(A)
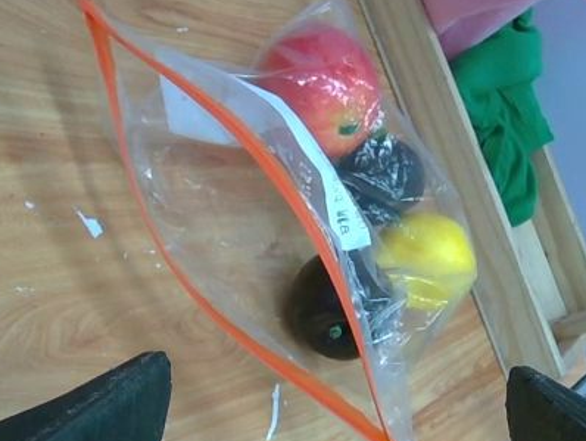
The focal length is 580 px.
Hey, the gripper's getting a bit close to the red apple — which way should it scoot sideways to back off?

right

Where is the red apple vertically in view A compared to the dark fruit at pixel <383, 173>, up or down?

up

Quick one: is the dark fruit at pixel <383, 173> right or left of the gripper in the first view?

right

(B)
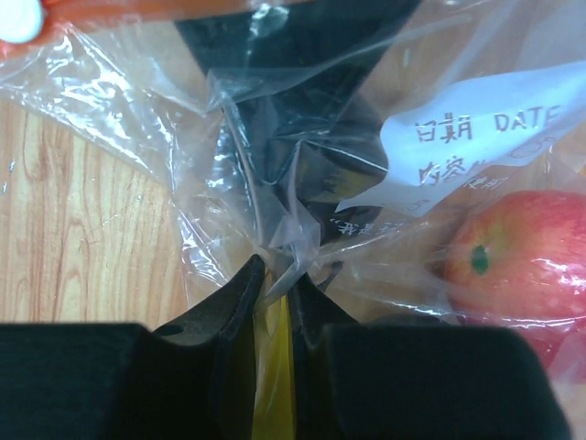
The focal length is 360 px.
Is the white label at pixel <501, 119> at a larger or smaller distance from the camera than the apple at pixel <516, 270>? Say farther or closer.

closer

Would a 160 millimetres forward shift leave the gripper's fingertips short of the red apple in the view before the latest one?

yes

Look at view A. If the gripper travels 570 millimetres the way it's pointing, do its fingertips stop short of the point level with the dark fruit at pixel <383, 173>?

no

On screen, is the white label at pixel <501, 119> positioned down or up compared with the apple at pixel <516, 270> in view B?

up

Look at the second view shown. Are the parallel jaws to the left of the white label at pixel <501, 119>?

yes

